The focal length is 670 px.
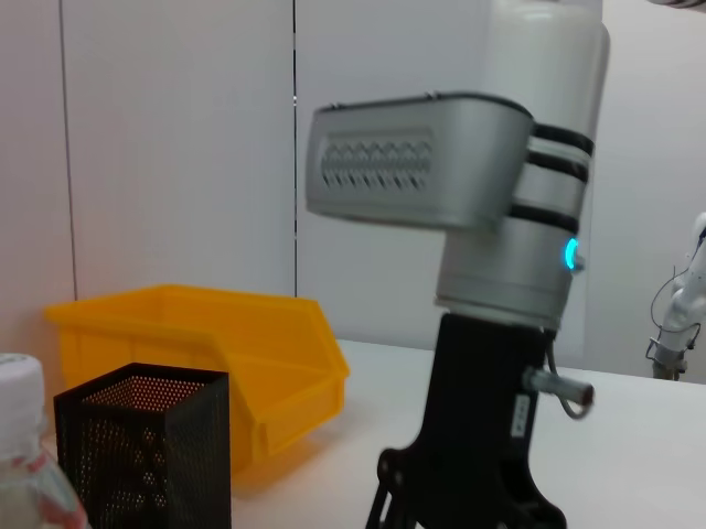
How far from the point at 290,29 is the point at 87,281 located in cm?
48.3

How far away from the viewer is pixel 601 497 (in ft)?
1.593

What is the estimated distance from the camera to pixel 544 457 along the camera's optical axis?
55.3 centimetres

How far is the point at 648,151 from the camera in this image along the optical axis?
2.193 metres

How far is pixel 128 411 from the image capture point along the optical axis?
35.6cm

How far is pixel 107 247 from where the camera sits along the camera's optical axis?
643 mm

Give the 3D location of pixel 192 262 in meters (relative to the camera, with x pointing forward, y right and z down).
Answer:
(0.759, -0.173, -0.005)

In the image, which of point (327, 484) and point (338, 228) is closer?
point (327, 484)

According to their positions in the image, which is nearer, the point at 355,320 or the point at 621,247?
the point at 355,320

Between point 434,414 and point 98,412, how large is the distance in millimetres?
183

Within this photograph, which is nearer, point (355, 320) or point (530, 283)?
point (530, 283)

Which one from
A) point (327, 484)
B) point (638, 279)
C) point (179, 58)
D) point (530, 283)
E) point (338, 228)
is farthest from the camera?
point (638, 279)

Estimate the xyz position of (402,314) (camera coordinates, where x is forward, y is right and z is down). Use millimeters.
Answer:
(911, 77, 64)

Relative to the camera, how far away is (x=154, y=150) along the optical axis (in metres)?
0.695

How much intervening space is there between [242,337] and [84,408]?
0.872 feet

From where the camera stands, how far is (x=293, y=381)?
598mm

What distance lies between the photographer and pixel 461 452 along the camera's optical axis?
0.286m

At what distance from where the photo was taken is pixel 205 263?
0.783 m

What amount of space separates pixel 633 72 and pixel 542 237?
7.131 feet

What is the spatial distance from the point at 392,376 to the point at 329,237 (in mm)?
250

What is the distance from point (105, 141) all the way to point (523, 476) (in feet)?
1.657

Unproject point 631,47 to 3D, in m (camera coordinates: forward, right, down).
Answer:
(2.168, 0.913, -0.703)

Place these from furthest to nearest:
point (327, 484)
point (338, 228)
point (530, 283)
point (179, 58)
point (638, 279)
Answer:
point (638, 279) > point (338, 228) > point (179, 58) > point (327, 484) > point (530, 283)
